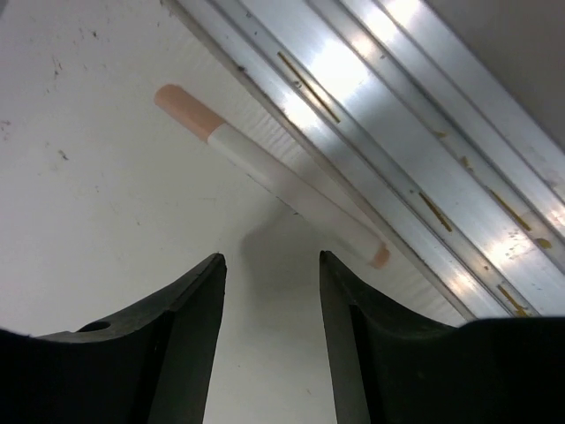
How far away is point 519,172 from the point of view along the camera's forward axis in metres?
0.154

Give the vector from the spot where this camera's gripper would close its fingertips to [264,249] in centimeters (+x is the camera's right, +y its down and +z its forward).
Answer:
(-0.5, -0.2, 2.3)

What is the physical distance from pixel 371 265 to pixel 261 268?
0.053 metres

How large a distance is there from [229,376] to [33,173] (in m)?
0.157

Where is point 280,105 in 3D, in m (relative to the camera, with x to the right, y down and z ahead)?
(-0.002, -0.052, 0.165)

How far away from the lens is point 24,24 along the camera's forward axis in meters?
0.166

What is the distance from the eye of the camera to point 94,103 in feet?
0.558

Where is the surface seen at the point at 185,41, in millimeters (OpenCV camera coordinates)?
(-43, -76, 152)

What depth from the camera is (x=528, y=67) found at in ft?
0.470

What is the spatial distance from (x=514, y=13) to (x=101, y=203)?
0.690ft

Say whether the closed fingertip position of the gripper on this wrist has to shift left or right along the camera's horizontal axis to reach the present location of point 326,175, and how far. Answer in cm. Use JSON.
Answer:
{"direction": "right", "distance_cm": 2.4}

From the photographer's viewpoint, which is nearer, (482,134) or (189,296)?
(189,296)

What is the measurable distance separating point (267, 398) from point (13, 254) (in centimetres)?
17.5

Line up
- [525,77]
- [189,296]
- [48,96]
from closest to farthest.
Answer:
1. [189,296]
2. [525,77]
3. [48,96]

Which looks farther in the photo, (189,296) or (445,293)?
(445,293)

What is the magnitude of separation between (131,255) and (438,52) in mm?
181

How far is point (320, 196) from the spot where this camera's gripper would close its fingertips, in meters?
0.036

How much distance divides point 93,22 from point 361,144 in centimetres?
13.6

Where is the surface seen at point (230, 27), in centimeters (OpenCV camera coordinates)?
(-2.5, -8.6, 16.0)

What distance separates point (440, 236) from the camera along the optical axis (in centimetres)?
16.7

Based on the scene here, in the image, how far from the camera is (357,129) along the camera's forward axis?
16.2 cm

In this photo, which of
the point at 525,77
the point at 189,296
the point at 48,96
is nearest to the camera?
the point at 189,296

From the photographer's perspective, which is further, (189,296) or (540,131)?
(540,131)

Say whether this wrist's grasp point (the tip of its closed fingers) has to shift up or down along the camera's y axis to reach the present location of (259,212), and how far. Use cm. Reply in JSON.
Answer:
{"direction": "up", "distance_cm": 2.0}

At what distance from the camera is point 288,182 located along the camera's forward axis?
0.160 metres

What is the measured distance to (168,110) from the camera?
160 mm

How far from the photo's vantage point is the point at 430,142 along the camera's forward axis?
0.158m
